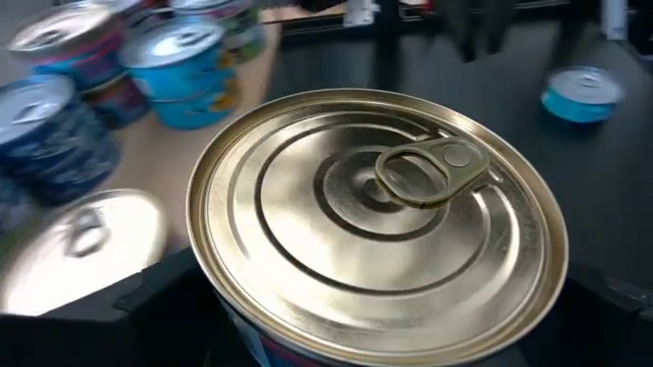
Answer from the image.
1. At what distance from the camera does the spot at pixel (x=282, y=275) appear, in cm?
7.3 centimeters or so.
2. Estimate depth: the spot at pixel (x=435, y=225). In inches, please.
Estimated at 3.2 inches.
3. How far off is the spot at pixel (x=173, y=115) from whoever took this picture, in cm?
29.0 centimeters from the camera.
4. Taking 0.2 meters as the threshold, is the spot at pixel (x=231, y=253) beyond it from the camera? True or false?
False
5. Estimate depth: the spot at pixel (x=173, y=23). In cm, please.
Looks like 30.1 centimeters.
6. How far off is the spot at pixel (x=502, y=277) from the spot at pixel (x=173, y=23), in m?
~0.337 meters
